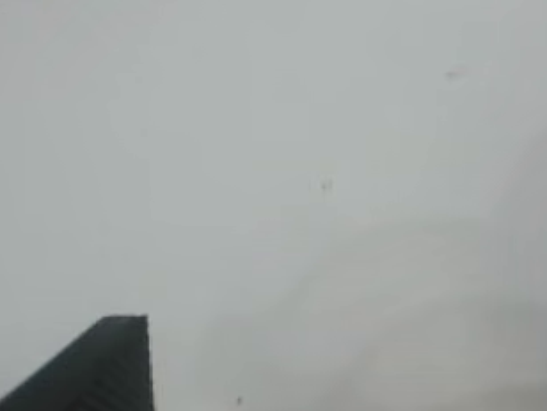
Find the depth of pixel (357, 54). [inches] 10.7 in.
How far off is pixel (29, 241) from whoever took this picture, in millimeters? It's about 237 mm away.
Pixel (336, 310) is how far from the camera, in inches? Its depth is about 8.1 in.
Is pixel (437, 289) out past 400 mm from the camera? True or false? false
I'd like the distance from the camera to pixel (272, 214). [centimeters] About 22.9 cm from the camera.
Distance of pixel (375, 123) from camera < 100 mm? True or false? false
